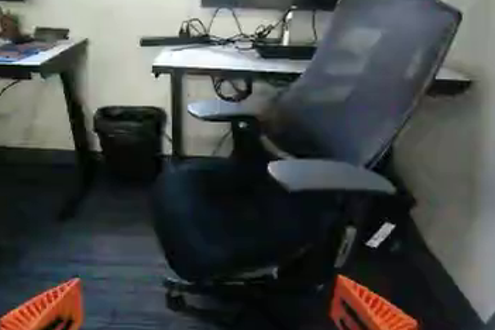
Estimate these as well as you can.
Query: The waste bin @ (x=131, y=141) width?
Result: 0.34 m
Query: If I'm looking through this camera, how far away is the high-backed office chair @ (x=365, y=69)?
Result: 0.78 m
